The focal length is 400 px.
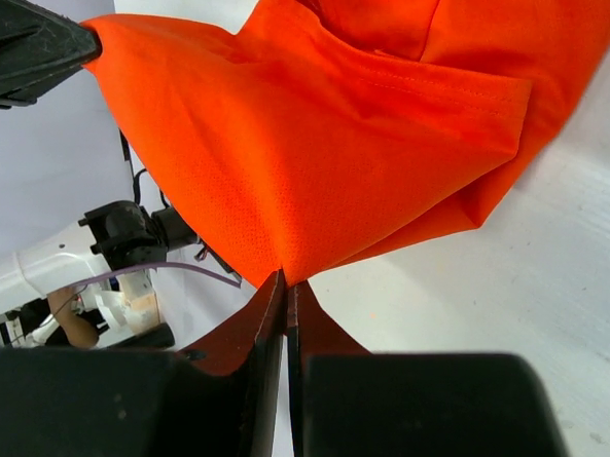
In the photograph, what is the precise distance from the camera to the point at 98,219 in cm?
51.7

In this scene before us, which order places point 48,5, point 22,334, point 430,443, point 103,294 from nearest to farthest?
1. point 430,443
2. point 48,5
3. point 103,294
4. point 22,334

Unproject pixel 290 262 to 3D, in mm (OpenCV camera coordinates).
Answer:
(-5, 12, 137)

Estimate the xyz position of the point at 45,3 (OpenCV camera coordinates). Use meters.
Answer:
(-0.392, -0.340, 0.608)

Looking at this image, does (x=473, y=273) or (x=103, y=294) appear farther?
(x=103, y=294)

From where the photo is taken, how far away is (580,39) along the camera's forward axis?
171mm

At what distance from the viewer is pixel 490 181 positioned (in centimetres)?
21.5

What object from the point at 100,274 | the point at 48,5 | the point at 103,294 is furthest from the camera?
the point at 103,294

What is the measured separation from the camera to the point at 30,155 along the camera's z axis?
70.7 cm

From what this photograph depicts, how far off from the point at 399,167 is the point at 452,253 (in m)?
0.120

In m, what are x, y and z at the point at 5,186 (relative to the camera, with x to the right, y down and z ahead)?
(-0.531, -0.075, 0.709)

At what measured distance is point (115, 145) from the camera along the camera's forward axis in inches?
31.45

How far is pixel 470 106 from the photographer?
207mm

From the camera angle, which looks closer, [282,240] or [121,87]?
[282,240]

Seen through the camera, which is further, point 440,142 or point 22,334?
point 22,334

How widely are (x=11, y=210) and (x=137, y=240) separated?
395 mm

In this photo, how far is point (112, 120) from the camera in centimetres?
76.9

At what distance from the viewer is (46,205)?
0.774 metres

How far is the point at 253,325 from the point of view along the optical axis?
0.092 metres

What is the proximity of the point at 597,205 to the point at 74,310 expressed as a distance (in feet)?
5.214

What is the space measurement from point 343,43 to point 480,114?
9.9cm

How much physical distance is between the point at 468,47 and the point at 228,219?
0.482 ft

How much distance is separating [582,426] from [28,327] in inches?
66.44
